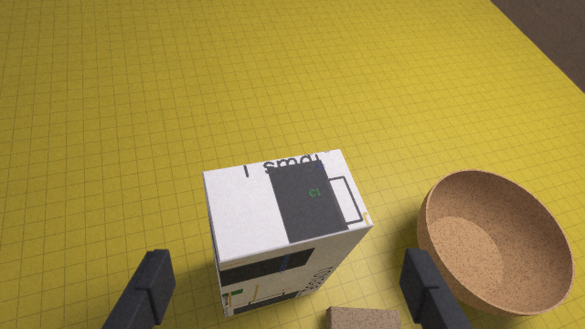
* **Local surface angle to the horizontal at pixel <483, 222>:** 46°
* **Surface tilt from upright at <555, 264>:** 11°
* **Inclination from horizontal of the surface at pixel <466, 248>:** 0°
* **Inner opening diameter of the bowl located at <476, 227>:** 13.7 centimeters
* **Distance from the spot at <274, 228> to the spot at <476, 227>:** 29.8 centimeters
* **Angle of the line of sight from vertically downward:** 34°
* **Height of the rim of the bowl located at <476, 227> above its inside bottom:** 5.8 centimeters
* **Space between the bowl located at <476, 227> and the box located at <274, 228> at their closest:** 9.6 centimeters
